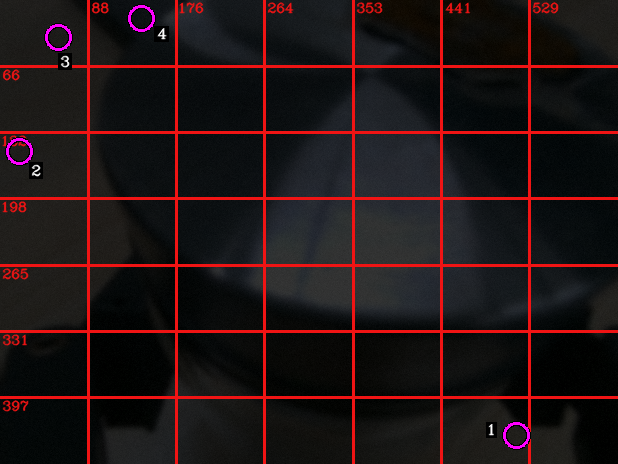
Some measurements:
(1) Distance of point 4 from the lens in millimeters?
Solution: 236
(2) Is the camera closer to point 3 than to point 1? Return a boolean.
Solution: False
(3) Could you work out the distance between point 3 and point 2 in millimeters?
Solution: 102
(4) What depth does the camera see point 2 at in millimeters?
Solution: 178
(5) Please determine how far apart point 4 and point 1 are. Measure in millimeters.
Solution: 267
